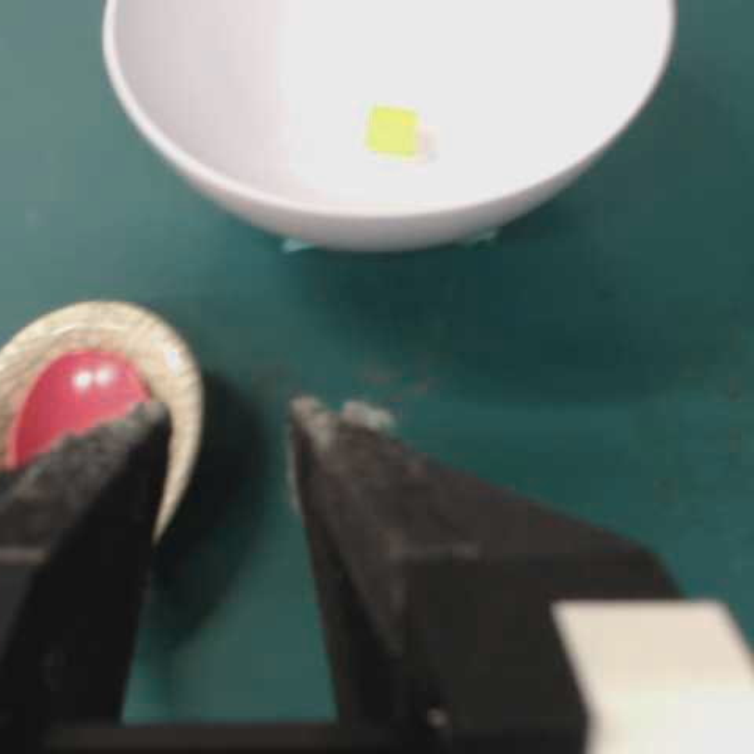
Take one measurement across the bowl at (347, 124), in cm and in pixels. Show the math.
True span ≈ 12.1 cm
Opposite edges: (137, 125), (627, 125)
Span in the image = 627 - 137 = 490 px
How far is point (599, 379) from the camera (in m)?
0.293
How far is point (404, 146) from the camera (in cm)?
31.8
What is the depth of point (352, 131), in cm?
33.3
